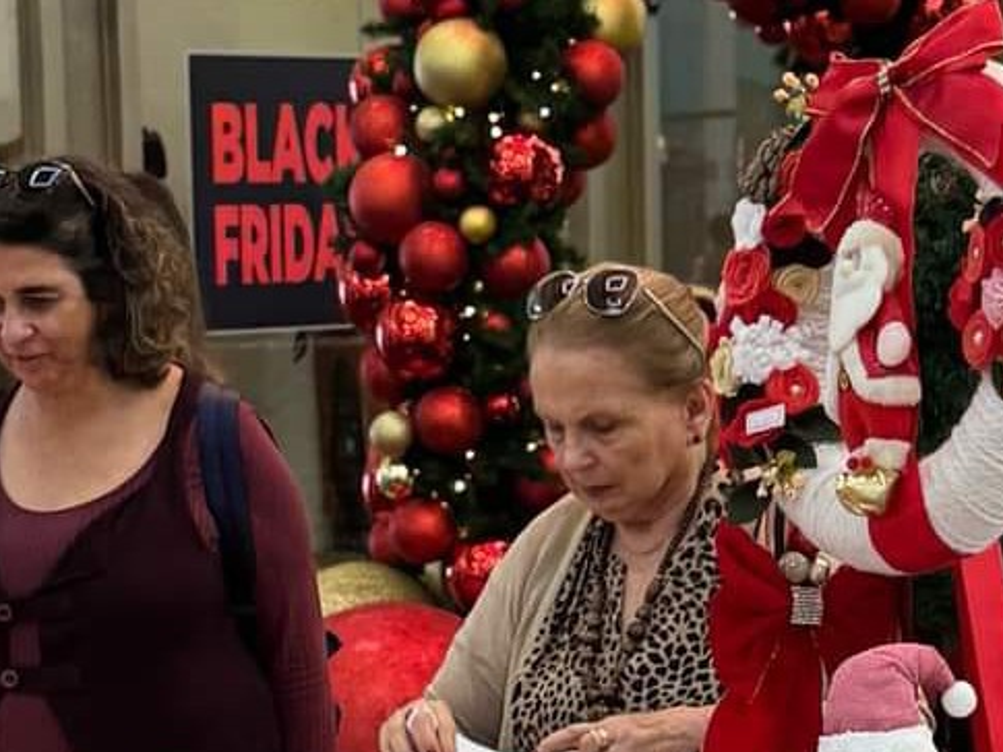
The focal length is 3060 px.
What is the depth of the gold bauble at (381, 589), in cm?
626.6
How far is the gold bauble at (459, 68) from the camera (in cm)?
579.3
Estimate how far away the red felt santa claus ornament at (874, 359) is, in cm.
284.2
